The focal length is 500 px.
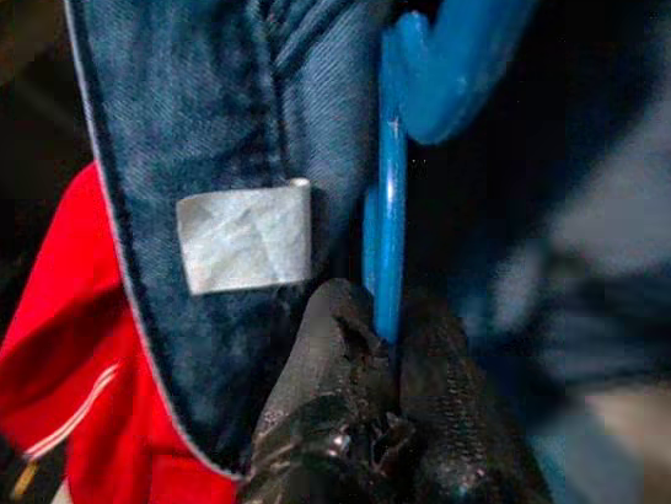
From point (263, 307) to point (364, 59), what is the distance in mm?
53

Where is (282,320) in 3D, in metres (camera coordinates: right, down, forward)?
(-0.011, 0.015, 0.106)

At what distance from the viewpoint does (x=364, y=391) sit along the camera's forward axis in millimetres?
63

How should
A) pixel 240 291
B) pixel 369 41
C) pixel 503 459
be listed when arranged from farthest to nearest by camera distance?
pixel 240 291
pixel 369 41
pixel 503 459

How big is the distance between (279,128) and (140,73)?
0.085 ft

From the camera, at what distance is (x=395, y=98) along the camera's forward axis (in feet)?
0.23

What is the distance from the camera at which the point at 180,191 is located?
9.3 centimetres

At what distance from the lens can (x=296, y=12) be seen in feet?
0.28

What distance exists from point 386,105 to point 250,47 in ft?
0.10

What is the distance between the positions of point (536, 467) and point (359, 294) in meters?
0.04

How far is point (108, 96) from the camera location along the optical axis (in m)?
0.09

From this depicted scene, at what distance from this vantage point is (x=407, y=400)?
66mm

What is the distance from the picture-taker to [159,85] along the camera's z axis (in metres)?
0.09

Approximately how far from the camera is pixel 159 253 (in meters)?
0.10

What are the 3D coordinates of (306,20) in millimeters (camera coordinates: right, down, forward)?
(-5, -39, 83)

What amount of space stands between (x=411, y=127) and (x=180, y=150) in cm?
4.6

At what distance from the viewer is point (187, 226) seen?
0.312ft

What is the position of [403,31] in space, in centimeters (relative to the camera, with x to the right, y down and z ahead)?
(0.9, -3.0, 6.7)

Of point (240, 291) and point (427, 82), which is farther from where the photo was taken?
point (240, 291)

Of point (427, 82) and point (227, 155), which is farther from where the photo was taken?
point (227, 155)

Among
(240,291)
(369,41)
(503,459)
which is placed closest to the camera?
(503,459)

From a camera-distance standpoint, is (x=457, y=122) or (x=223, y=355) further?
(x=223, y=355)
